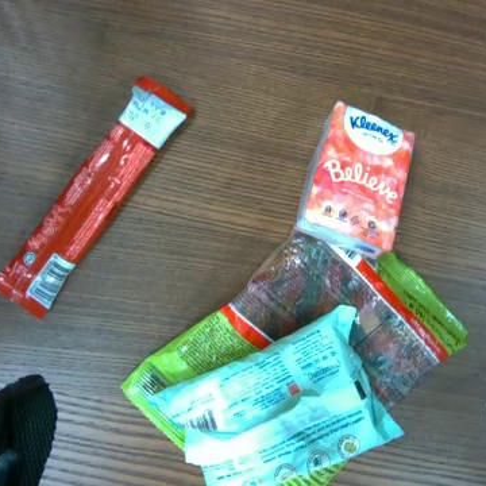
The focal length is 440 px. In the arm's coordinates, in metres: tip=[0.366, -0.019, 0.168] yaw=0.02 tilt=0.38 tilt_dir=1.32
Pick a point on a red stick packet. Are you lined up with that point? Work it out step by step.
Red stick packet: at (29, 281)
Spot straight below the gripper: (243, 272)
Gap right in the picture ≈ -0.124 m
Gap up in the picture ≈ -0.003 m
Picture right, in the arm's axes = (cos(yaw), sin(yaw)) = (cos(0.02), sin(0.02)) = (1.000, 0.020)
Picture up, in the arm's axes = (-sin(yaw), cos(yaw)) = (-0.020, 1.000)
Move = gap right · picture right + gap up · picture up = -0.124 · (1.000, 0.020) + (-0.003) · (-0.020, 1.000) = (-0.124, -0.005) m
New position = tip + move = (0.366, -0.019) + (-0.124, -0.005) = (0.242, -0.024) m
Distance to move = √((-0.124)² + (-0.005)²) = 0.124 m
Lined up (within 0.02 m)? 0.124 ≥ 0.02, so no
